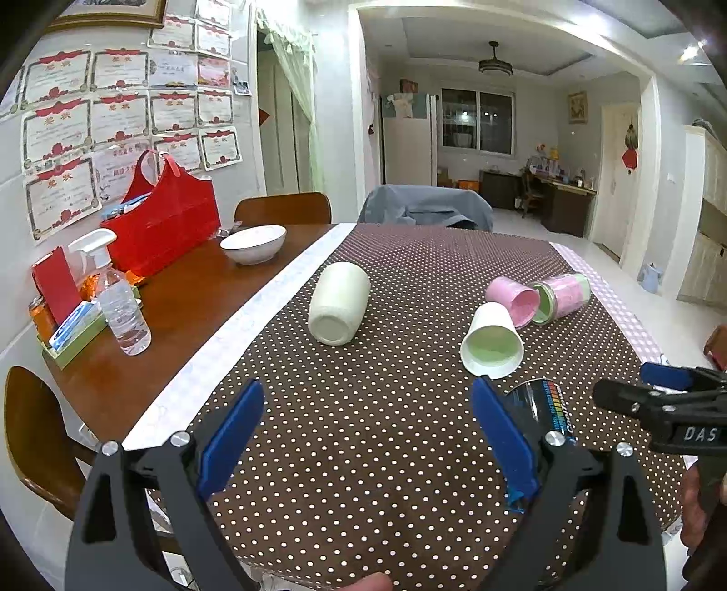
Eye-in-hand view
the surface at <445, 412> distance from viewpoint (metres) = 0.267
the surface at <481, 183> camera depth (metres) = 4.049
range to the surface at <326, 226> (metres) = 0.848
